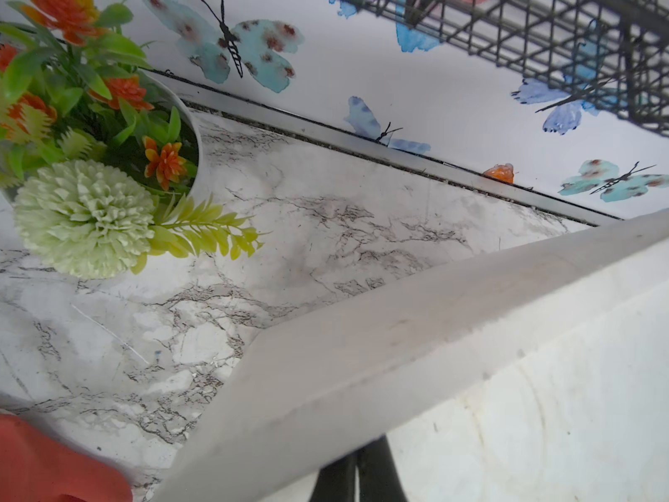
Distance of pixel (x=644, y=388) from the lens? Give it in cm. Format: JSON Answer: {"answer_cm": 12.9}
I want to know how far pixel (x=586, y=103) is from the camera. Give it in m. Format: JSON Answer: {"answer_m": 0.262}
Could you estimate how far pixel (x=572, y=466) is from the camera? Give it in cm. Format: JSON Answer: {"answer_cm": 11.7}
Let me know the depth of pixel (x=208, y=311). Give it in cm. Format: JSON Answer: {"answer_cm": 29.4}
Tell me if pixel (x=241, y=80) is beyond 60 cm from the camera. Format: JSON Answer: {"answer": false}
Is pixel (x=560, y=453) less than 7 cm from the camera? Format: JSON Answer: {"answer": false}
